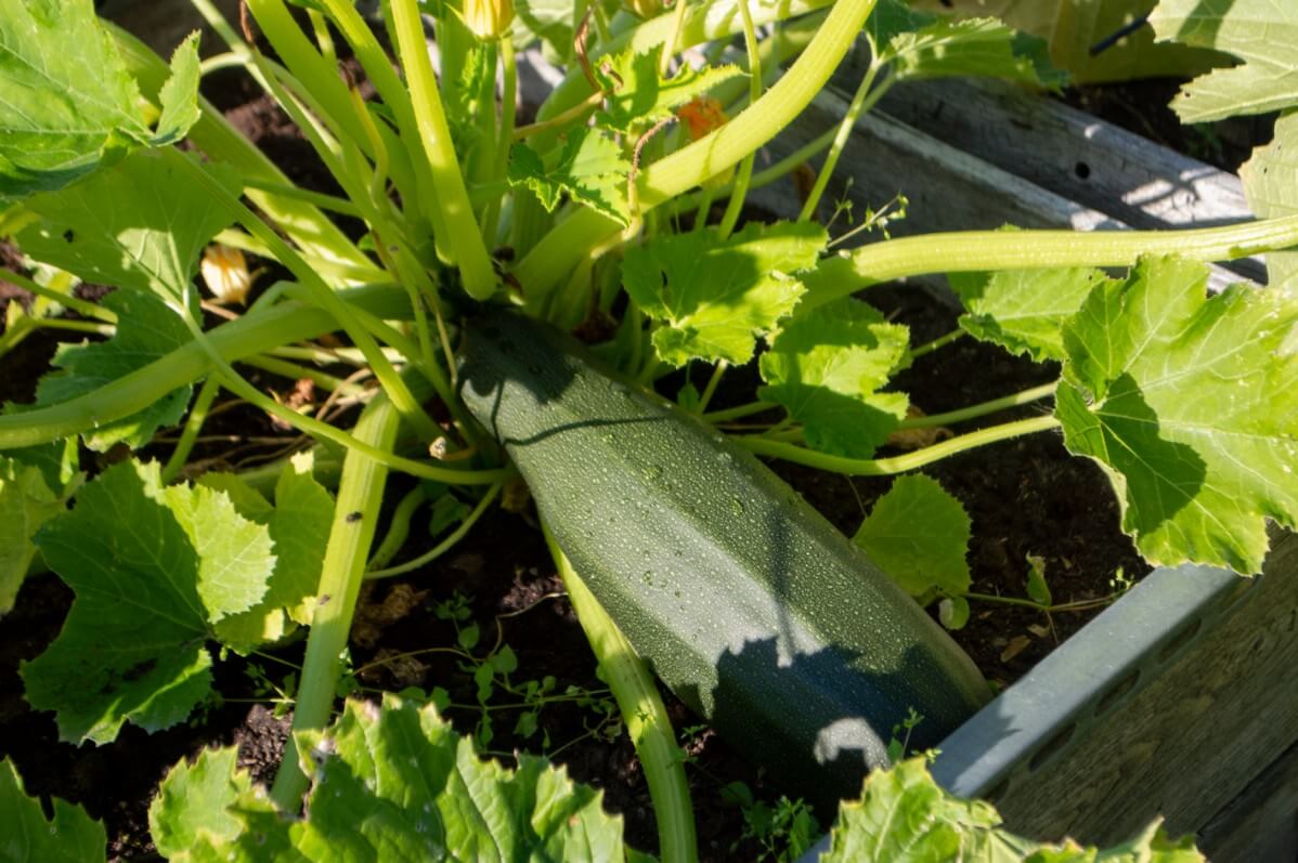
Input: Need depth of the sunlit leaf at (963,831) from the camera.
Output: 1.0 metres
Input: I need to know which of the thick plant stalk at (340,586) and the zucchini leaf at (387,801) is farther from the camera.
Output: The thick plant stalk
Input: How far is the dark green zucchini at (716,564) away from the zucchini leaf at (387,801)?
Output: 0.3 metres
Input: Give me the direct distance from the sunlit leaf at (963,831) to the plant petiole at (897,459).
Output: 0.3 metres
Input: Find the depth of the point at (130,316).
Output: 1.3 metres
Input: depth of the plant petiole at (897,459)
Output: 1.3 metres
